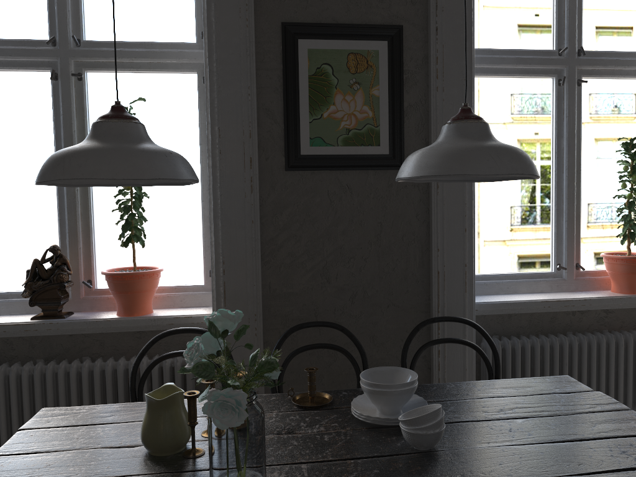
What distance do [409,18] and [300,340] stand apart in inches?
58.0

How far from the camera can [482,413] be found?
1.74m

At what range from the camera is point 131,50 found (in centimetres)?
258

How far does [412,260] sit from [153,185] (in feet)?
4.12

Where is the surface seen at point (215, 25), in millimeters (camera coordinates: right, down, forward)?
(-516, -869, 2242)

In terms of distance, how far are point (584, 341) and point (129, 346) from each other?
2.17 metres

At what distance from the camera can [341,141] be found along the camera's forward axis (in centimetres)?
236

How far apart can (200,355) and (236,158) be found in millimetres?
1204

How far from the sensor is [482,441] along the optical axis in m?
1.53

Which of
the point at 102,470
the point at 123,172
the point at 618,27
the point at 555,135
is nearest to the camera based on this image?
the point at 123,172

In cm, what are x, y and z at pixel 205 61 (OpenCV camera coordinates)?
(-56, -73, 227)

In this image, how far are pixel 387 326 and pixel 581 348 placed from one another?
103 centimetres

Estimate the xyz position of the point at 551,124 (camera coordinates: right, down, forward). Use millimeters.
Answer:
(1125, -611, 2947)

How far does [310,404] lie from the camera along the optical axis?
1.84 m

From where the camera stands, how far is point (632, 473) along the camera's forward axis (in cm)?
134

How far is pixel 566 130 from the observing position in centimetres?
290

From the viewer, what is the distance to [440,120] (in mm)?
2395

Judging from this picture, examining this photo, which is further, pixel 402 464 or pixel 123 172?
pixel 402 464

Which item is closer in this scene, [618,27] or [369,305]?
[369,305]

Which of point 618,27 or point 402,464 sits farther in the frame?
point 618,27

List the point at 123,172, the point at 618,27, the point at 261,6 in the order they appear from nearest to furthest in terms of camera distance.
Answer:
the point at 123,172 → the point at 261,6 → the point at 618,27

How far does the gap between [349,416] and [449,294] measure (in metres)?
0.91

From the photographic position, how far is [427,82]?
2.41m
